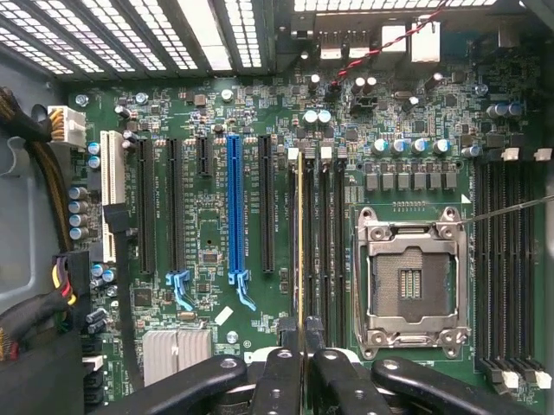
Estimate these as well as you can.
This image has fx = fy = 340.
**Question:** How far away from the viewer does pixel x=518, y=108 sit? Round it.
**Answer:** 22 cm

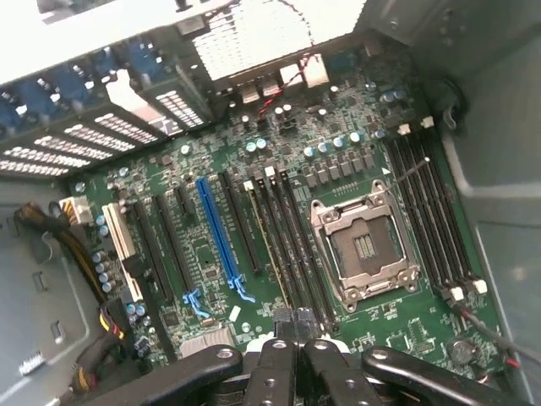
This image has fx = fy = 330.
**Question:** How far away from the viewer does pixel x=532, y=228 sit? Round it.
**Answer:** 22 cm

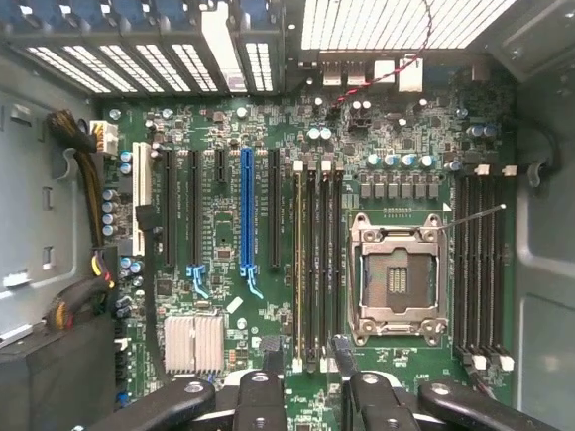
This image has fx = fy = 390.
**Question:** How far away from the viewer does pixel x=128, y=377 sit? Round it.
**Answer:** 31 cm

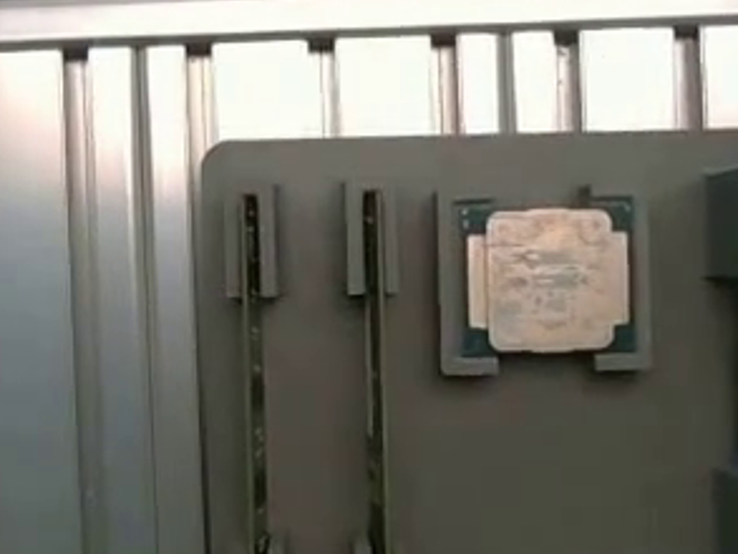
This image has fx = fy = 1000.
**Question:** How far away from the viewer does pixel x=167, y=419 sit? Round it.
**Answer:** 32 cm

